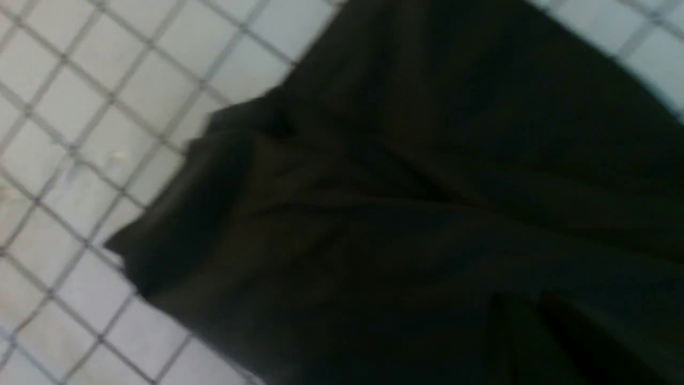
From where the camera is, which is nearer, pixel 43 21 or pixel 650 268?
pixel 650 268

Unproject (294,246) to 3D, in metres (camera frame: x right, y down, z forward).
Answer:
(-0.030, 0.024, 0.253)

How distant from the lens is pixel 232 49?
0.939 feet

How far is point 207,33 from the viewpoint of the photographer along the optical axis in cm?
29.0

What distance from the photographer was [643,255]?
22.7 cm

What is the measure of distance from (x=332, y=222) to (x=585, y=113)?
0.14 meters

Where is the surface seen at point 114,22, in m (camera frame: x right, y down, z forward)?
(-0.148, -0.111, 0.304)

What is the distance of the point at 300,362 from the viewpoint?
0.817ft

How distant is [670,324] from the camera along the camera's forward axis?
22.7 cm

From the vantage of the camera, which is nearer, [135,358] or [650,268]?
[650,268]

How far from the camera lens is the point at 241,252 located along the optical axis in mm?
257

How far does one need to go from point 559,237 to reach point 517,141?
51 millimetres

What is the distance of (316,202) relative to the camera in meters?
0.25

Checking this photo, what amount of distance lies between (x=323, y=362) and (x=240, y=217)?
3.45 inches

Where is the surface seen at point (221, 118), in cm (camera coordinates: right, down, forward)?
(-7.3, -4.6, 27.0)

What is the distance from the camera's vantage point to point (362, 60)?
258 millimetres

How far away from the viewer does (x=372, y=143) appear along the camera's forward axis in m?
0.25

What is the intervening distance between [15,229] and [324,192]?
215 millimetres

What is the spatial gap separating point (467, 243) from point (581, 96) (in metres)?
0.09

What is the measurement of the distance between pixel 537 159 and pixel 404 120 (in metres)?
0.07
